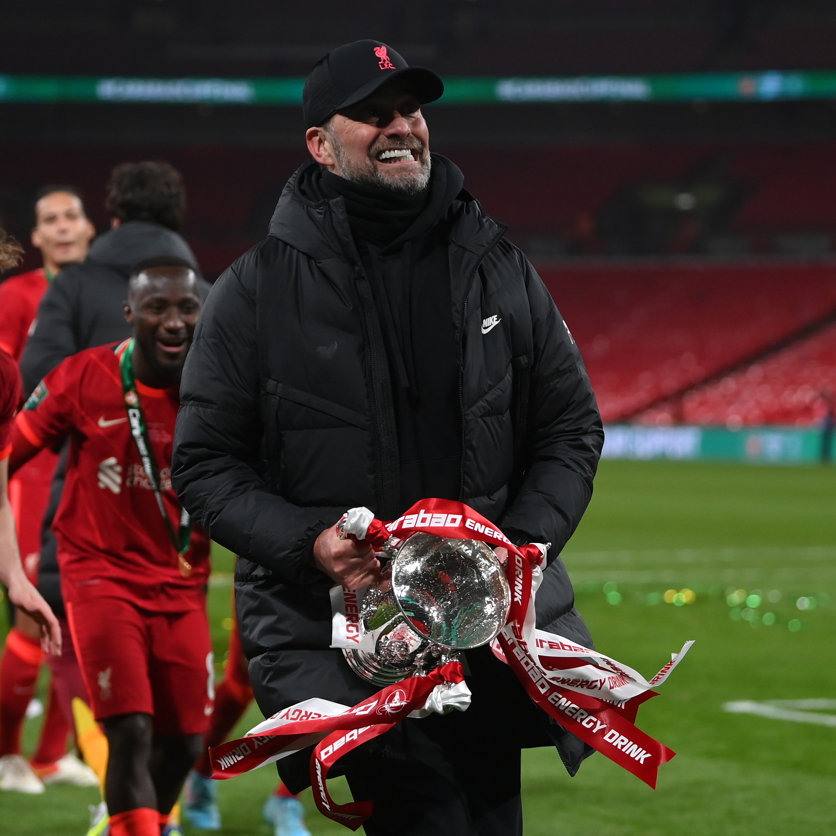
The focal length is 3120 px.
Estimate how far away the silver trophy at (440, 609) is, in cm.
542.6
